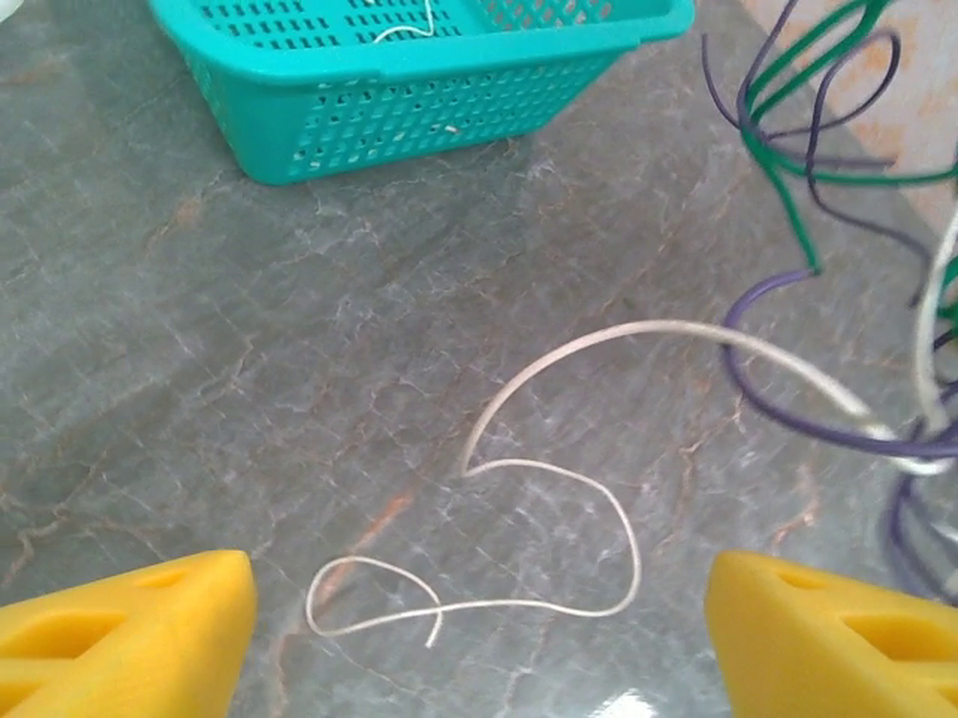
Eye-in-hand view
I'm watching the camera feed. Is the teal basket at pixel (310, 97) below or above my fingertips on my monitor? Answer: Above
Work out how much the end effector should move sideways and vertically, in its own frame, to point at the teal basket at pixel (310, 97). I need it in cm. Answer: 6.5 centimeters to the left, 6.5 centimeters up
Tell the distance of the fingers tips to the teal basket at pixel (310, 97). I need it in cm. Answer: Around 19.6 centimeters
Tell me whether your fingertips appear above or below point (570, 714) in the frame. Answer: Above
